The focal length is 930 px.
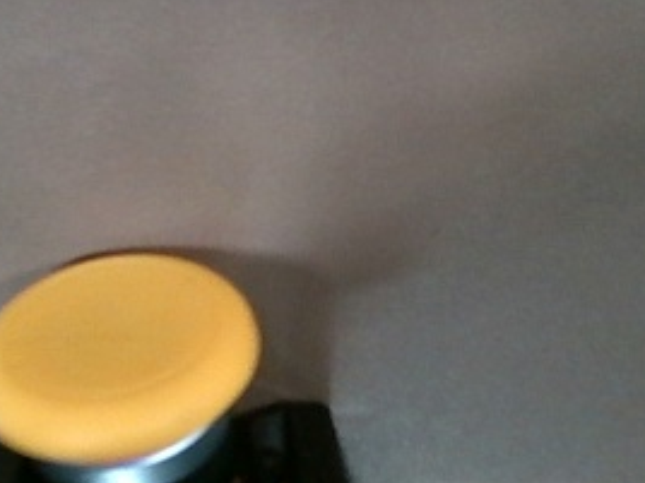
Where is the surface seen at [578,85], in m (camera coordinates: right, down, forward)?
(0.034, -0.021, 0.128)

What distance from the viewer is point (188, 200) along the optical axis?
136 millimetres

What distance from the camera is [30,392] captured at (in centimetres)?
12.2

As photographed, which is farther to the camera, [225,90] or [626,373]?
[626,373]

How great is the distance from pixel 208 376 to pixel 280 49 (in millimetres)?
44

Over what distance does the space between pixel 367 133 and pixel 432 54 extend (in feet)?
0.047

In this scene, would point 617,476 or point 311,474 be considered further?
point 617,476

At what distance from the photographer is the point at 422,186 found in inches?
5.31

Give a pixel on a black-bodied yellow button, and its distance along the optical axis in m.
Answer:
(116, 359), 0.125 m

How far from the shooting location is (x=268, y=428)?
0.150 m

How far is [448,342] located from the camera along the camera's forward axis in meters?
0.148

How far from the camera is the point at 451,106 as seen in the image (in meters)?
0.129

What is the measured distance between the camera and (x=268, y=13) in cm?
12.2

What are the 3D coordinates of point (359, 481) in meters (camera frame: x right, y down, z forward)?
(0.006, 0.039, 0.162)

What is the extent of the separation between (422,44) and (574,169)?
2.9 cm

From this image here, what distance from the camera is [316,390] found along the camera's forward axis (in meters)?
0.153

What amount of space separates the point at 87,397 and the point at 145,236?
0.027 metres
